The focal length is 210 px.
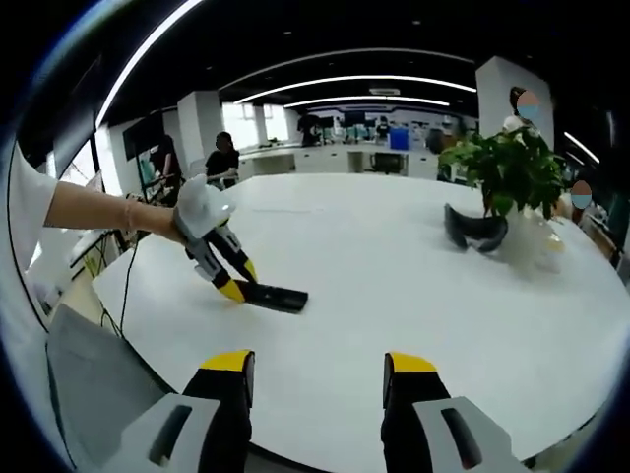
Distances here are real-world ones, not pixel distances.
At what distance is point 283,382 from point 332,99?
582.3cm

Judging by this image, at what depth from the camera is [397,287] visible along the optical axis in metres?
0.33

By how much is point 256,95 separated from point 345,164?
3.32m

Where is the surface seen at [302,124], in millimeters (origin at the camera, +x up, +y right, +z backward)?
(2108, -224, -3003)

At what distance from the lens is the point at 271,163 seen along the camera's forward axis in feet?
9.95

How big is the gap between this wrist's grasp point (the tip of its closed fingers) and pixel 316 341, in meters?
0.15

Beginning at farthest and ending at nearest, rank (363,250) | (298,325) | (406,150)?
(406,150) → (363,250) → (298,325)

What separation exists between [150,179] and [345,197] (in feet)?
6.25

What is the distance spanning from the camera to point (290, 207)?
0.69 m

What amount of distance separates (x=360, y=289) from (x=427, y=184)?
0.80 m

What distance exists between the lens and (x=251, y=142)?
435.4 cm

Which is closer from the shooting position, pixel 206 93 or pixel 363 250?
pixel 363 250

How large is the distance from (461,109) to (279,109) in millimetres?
4588

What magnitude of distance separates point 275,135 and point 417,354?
5.56 m

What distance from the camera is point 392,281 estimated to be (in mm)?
341

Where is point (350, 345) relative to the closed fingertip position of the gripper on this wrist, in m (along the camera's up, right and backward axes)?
(-0.067, 0.034, -0.120)

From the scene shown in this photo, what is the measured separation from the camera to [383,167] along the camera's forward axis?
3007mm

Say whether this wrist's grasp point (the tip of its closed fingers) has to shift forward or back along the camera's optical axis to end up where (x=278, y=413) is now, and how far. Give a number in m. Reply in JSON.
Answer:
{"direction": "forward", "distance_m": 0.046}

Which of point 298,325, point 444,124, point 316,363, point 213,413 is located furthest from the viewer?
point 444,124

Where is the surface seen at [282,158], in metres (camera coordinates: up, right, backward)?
(1.463, -0.536, -3.012)

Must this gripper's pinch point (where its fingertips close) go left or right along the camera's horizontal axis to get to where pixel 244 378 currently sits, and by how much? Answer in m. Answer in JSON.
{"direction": "left", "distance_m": 0.043}

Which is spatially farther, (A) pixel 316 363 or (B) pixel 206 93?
(B) pixel 206 93

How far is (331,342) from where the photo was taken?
0.836 ft

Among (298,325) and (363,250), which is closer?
(298,325)

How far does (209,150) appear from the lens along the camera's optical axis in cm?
300.8

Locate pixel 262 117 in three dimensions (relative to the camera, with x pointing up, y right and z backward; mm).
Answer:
(3359, -1354, -4331)

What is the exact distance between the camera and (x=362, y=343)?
0.811 feet
